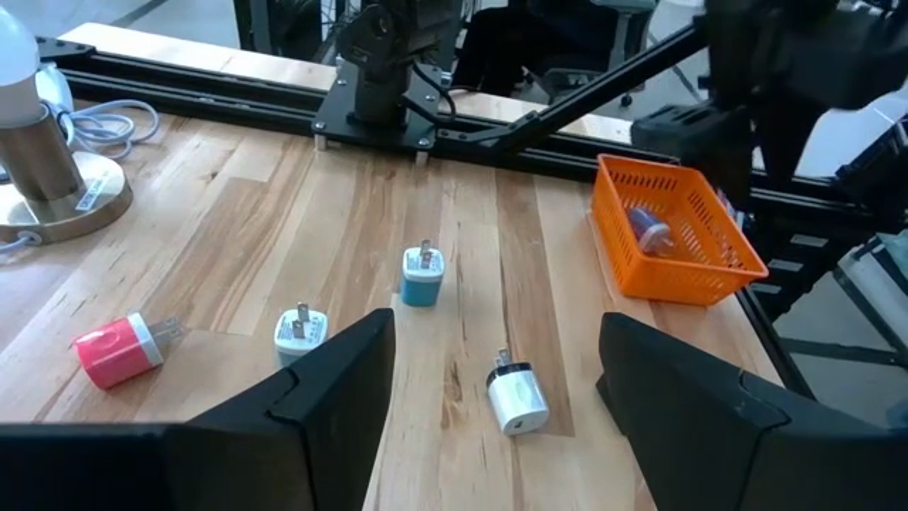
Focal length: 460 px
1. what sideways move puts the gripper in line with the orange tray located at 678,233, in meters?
Right 0.217 meters.
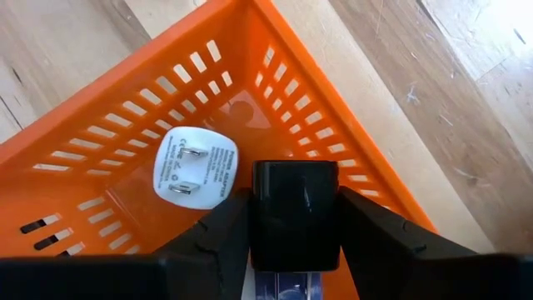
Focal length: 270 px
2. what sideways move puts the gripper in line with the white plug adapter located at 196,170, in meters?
Left 0.040 meters.
